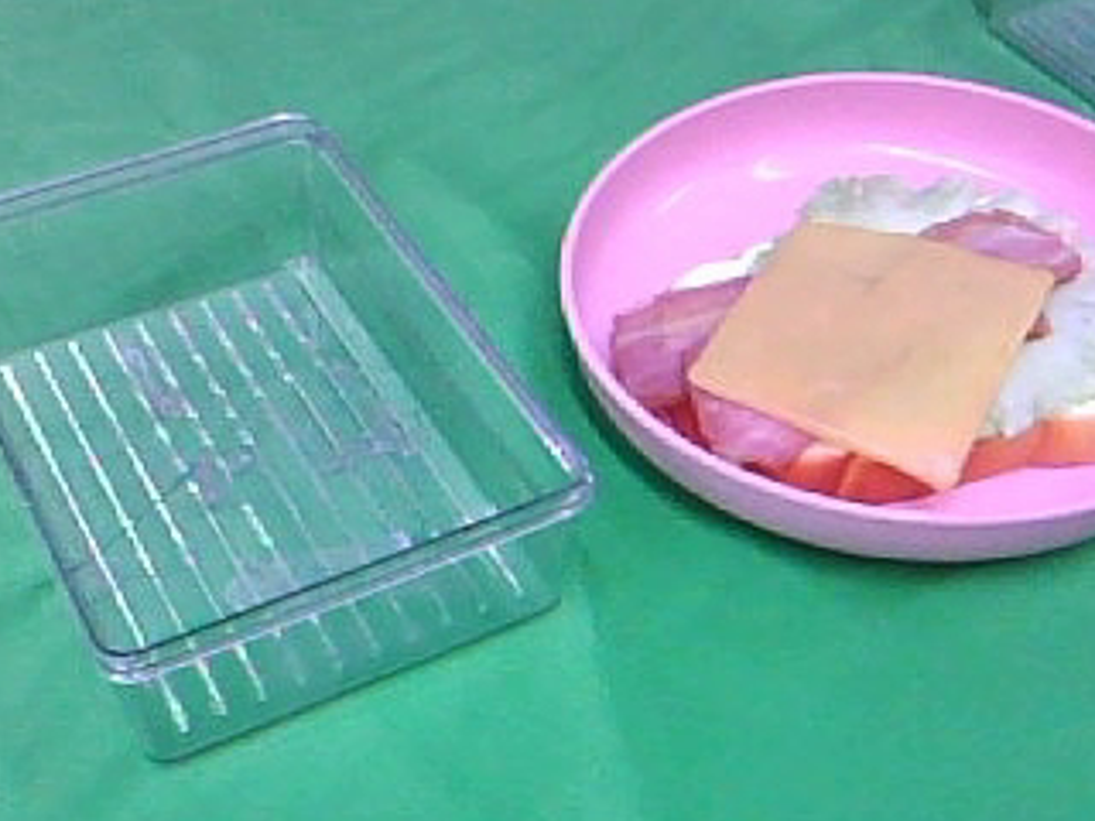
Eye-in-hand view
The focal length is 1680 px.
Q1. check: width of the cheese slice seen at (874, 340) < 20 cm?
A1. Yes

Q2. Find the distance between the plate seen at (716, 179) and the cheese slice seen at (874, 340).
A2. 11.0 cm

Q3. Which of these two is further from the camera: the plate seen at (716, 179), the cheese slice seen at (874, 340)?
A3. The plate

